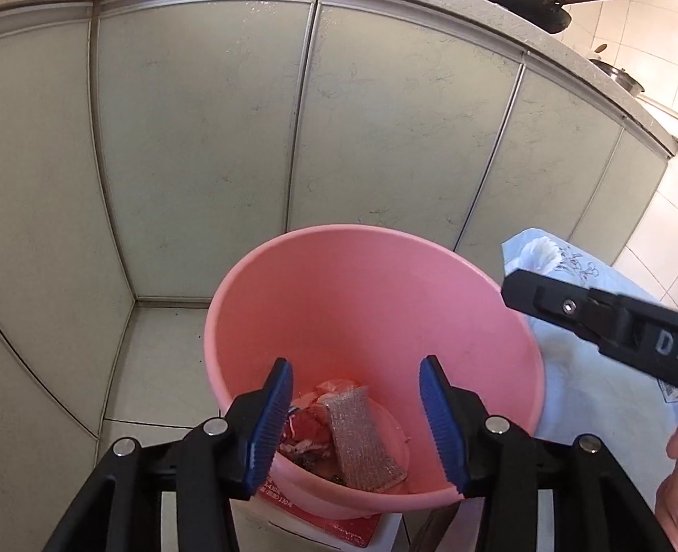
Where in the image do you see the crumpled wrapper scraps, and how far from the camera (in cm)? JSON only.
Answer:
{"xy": [309, 423], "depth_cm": 31.2}

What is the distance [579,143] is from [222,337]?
2.691ft

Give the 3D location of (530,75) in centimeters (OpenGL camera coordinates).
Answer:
(36.3, 39.5, -45.8)

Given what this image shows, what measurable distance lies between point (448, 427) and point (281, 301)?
198 mm

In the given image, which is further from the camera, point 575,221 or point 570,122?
point 575,221

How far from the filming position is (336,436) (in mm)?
293

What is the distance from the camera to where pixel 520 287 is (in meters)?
0.127

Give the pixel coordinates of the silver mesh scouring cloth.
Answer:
(361, 440)

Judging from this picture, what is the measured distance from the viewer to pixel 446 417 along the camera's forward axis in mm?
84

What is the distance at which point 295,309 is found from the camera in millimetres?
282

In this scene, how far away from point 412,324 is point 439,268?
6.6cm

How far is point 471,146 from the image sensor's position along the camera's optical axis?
1.847 ft

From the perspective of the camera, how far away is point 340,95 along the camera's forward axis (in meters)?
0.474

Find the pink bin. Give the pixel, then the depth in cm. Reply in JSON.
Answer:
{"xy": [361, 263], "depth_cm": 28.6}

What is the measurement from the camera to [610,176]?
63.2cm

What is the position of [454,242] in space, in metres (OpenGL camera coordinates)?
(0.268, 0.080, -0.723)

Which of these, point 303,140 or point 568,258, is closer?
point 568,258

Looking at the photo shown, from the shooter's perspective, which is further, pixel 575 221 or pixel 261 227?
pixel 575 221

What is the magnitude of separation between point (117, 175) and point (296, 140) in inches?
13.74

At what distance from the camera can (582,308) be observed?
0.327ft
